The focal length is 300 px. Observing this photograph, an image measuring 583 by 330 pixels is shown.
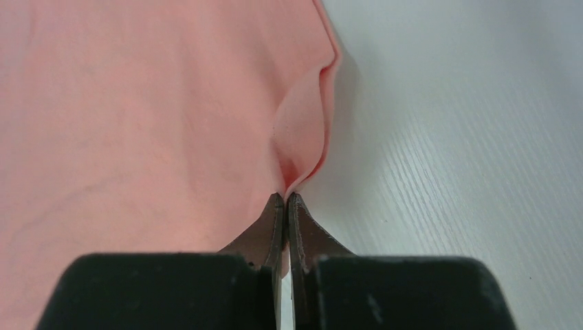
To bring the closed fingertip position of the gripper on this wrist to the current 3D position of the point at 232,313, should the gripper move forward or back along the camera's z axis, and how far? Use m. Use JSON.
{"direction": "back", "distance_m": 0.115}

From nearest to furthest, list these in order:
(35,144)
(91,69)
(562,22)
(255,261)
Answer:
(255,261), (562,22), (91,69), (35,144)

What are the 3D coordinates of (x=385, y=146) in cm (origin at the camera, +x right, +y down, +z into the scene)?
(5.3, -1.1, 16.6)

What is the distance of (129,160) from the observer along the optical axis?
0.21m

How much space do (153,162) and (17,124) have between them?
122 mm

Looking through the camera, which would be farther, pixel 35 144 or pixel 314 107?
pixel 35 144

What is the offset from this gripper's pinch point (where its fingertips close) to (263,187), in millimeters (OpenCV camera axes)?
(-14, -5, 27)

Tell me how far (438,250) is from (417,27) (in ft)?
0.40

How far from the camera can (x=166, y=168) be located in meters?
0.20

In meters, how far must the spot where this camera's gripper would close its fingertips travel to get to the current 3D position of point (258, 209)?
0.04

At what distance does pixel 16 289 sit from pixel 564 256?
39.1cm

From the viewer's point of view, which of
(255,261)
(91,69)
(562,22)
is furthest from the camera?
(91,69)

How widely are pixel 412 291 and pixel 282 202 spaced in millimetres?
97

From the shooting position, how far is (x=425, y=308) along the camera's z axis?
0.03 meters

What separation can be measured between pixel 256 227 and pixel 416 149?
106 mm

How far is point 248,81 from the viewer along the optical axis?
0.18 metres

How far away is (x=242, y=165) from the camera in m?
0.19

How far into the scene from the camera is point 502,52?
0.480 feet

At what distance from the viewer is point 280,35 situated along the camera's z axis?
0.558ft

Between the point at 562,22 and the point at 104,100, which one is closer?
the point at 562,22

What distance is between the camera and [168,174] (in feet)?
0.66

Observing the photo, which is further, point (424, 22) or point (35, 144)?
point (35, 144)

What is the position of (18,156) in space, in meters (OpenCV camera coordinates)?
(-0.212, -0.008, 0.229)

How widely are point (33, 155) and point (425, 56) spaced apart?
282 millimetres

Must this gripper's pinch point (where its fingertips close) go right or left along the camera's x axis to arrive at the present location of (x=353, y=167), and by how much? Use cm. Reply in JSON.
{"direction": "right", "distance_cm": 3.7}

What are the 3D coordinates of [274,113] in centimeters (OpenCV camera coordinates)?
(-0.9, -3.1, 17.6)

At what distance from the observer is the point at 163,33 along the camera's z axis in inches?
7.35
